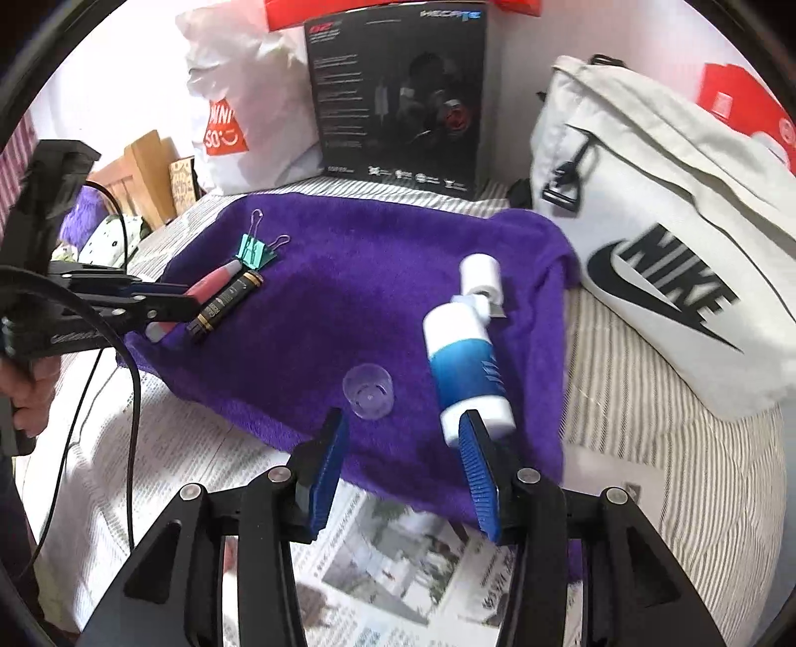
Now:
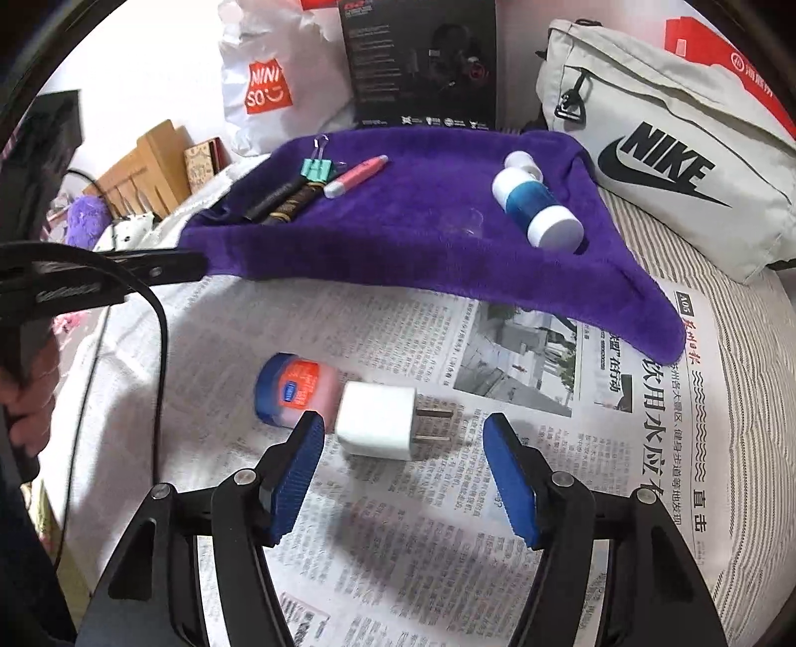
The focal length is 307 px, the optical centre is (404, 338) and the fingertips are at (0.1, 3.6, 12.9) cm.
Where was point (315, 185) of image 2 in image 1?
[246, 278]
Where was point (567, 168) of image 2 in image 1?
[541, 279]
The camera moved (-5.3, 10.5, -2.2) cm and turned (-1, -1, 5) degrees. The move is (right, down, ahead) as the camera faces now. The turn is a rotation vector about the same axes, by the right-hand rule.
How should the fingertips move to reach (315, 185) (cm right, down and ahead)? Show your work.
In image 1: (246, 278)
Lens distortion: too large to triangulate
Depth ≈ 26.0 cm
Right of the camera ≈ -8.6 cm
Down from the camera ≈ -14.7 cm
Offset = (right, down, depth) - fingertips = (-8.6, -14.7, 26.0) - (0.1, 3.6, 12.9) = (-8.7, -18.3, 13.1) cm
Between the fingers? no
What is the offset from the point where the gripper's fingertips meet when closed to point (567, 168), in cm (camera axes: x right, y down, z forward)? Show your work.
In image 1: (541, 279)
Lens distortion: too large to triangulate
Depth ≈ 22.7 cm
Right of the camera ≈ 15.3 cm
Down from the camera ≈ -16.0 cm
Offset = (right, down, depth) - fingertips = (15.3, -16.0, 22.7) - (0.1, 3.6, 12.9) = (15.2, -19.6, 9.8) cm
Between the fingers? no
